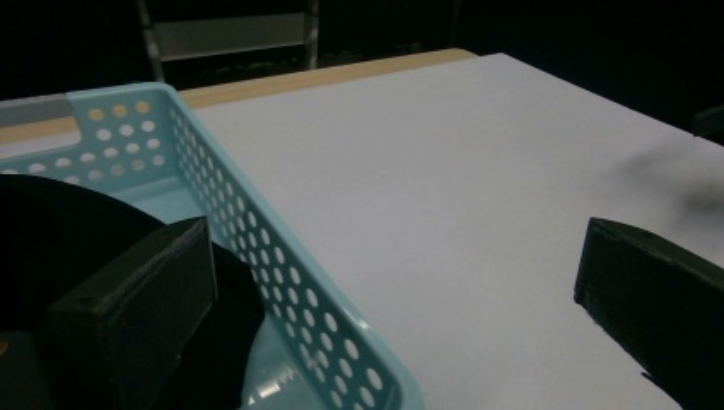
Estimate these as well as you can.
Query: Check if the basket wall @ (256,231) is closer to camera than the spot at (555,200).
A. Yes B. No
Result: A
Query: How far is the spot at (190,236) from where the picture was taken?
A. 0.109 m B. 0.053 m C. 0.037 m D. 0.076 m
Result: D
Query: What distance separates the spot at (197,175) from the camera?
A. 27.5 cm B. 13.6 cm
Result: A
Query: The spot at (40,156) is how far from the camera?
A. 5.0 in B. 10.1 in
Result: B
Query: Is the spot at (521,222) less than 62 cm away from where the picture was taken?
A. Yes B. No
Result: A
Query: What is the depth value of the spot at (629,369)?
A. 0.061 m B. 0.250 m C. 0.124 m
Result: B
